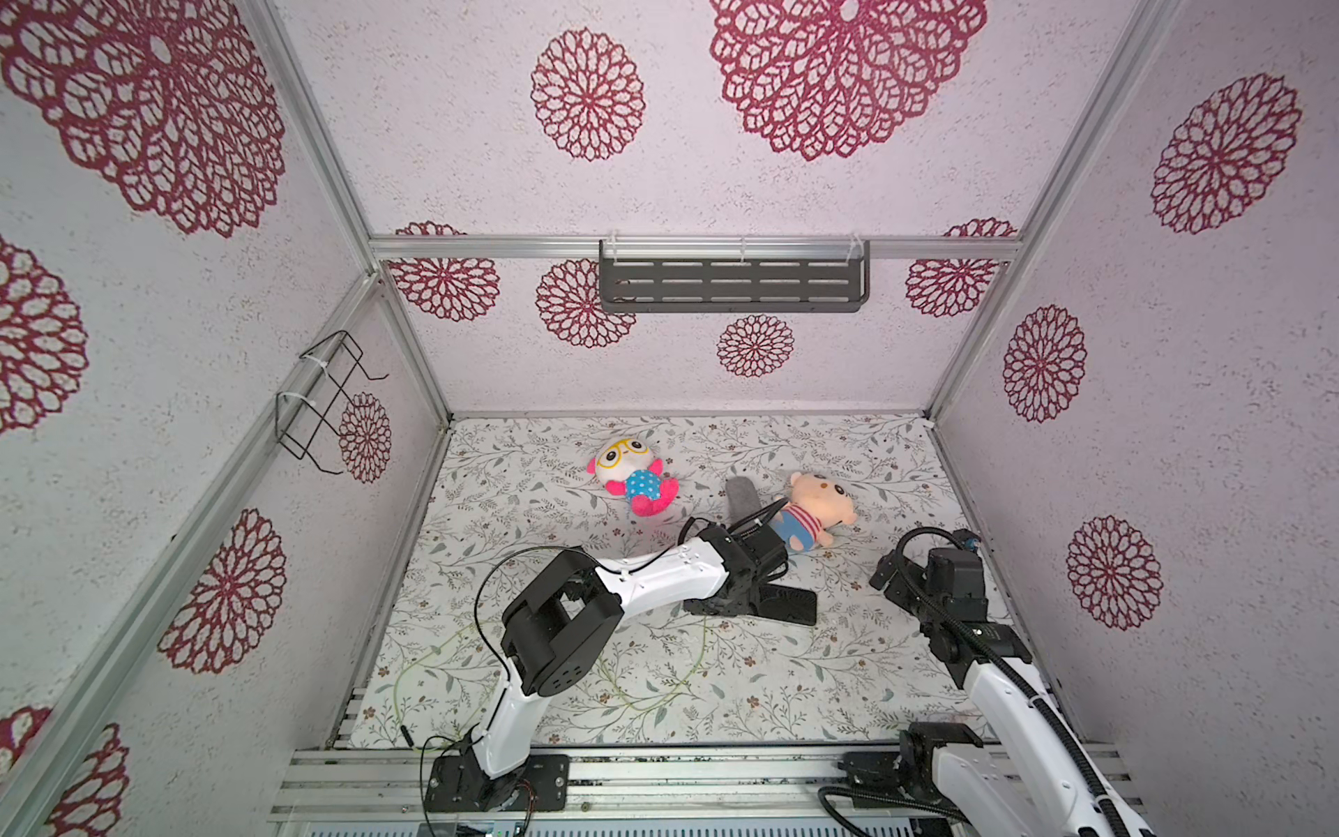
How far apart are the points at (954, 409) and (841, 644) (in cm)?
67.2
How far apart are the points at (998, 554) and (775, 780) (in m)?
0.649
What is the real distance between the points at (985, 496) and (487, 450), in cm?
109.1
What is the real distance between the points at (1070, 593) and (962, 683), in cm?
45.0
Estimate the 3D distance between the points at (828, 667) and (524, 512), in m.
0.642
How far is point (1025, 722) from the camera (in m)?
0.500
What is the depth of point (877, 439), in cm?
119.8
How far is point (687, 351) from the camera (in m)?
1.154
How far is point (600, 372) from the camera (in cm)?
118.6
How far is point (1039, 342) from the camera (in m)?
0.944
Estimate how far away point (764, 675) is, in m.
0.859
